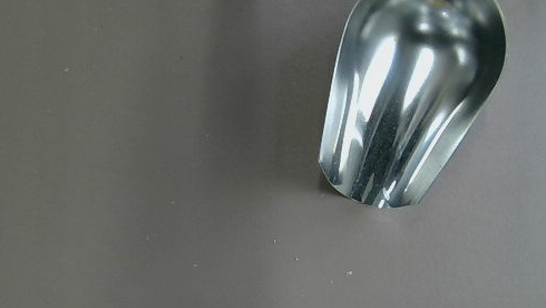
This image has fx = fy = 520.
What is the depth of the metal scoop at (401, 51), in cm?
30.9
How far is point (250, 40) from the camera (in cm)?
34.8
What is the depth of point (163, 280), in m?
0.337
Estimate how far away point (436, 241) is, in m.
0.337
